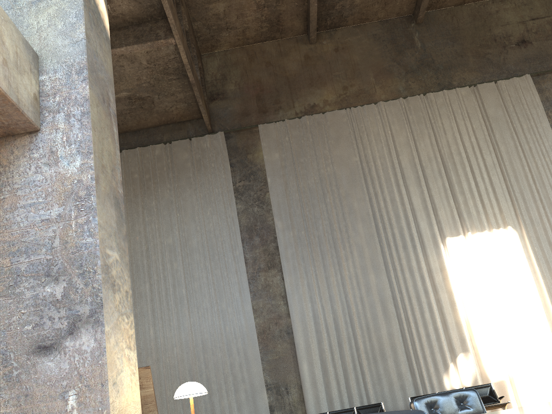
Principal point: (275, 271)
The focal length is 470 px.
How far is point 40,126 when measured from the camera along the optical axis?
3661 mm

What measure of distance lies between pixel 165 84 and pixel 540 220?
10102 millimetres

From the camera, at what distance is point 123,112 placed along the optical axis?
12819 millimetres

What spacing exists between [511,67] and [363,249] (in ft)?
23.0

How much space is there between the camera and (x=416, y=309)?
1151 centimetres

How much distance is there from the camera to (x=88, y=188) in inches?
137

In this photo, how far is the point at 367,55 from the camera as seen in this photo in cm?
1385

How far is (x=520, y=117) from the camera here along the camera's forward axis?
1278 centimetres

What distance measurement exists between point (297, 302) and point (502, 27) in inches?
400

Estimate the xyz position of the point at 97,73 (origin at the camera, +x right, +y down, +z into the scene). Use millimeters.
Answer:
(-1518, -1683, 4036)

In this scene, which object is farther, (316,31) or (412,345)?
(316,31)

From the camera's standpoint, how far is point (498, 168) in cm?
1242

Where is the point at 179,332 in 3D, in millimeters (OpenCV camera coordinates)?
(-2390, 1527, 11700)

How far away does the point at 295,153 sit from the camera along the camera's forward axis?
12.9 m

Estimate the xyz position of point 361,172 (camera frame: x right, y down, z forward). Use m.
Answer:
(2.28, -2.64, 12.64)

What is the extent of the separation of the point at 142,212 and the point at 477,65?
10.3 m

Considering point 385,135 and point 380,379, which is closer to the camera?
point 380,379

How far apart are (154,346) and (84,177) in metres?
8.67

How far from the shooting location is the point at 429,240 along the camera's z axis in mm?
11974

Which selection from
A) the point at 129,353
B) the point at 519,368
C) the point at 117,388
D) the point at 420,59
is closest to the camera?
the point at 117,388

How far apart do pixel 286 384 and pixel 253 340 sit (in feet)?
4.30

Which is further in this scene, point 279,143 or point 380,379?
point 279,143

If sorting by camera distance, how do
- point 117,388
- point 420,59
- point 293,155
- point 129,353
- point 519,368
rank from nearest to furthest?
1. point 117,388
2. point 129,353
3. point 519,368
4. point 293,155
5. point 420,59
